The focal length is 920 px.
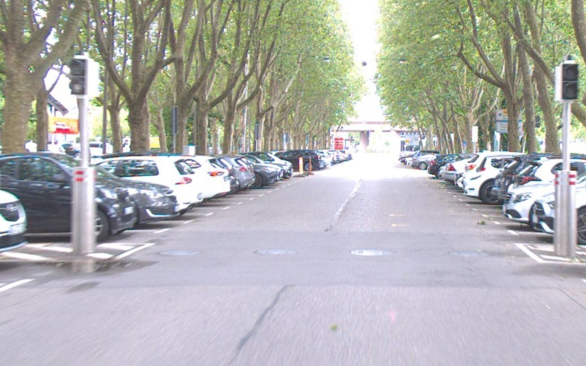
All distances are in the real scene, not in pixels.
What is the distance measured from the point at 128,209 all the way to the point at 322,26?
46109mm

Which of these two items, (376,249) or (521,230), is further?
(521,230)

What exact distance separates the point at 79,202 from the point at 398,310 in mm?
7363

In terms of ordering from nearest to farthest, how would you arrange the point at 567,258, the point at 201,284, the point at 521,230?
the point at 201,284 < the point at 567,258 < the point at 521,230

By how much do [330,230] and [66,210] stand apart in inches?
197

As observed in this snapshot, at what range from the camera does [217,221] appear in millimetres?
20902

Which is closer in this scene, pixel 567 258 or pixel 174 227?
pixel 567 258

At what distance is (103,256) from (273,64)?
58.9m

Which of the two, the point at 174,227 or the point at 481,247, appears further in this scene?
the point at 174,227

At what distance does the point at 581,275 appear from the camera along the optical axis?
37.8ft

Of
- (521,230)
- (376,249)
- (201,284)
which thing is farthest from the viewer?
(521,230)

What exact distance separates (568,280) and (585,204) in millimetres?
5209

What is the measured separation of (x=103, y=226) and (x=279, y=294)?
7.38 metres

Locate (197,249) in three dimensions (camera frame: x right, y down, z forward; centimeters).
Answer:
(-153, 103, 1503)

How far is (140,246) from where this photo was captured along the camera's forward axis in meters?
15.8

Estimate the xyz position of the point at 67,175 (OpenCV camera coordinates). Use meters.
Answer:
(-3.97, -0.14, 16.76)

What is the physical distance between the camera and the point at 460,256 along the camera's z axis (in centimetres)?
1365

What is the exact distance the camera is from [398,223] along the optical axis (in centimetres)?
1999

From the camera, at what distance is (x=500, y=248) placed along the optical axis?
14.9 metres

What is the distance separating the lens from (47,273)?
1235 centimetres

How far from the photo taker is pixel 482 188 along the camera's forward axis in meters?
28.6

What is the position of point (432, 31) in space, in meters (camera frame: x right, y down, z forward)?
(9.40, -9.74, 61.03)

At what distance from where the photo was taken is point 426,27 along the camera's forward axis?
52.5m
